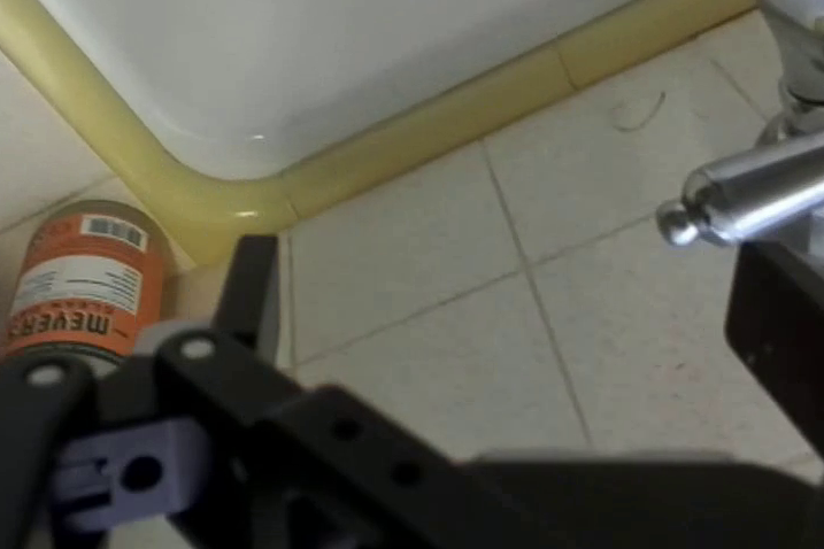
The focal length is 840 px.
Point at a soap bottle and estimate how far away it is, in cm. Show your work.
Position in the image: (90, 280)
Edges: (21, 268), (165, 306)
Size in the image = sqrt((165 - 21)^2 + (306 - 268)^2) = 149 px
Real size: about 6.6 cm
Depth = focal length * real size / size in the image = 840 * 6.6 / 149 = 37.2 cm
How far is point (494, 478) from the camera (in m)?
0.087
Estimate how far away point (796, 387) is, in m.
0.136
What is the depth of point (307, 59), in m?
0.442
